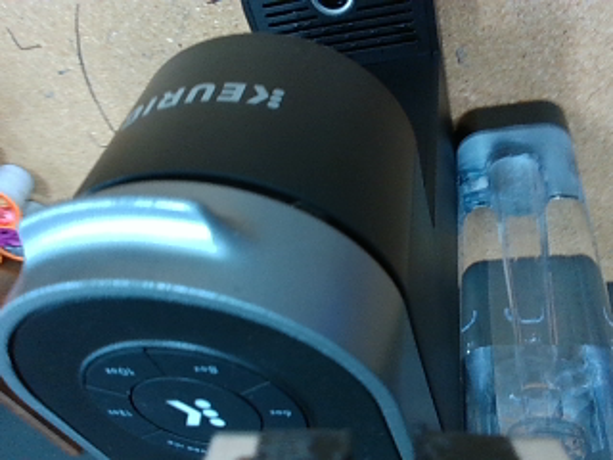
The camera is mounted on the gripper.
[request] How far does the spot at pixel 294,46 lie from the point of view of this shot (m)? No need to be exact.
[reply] about 0.20 m
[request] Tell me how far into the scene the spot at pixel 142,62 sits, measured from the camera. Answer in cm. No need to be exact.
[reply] about 46 cm
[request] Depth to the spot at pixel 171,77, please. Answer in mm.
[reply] about 199 mm
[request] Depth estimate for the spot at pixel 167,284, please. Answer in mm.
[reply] about 128 mm
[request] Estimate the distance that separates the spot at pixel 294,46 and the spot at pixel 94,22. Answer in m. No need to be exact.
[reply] about 0.30 m
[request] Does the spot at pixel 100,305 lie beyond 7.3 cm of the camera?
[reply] yes
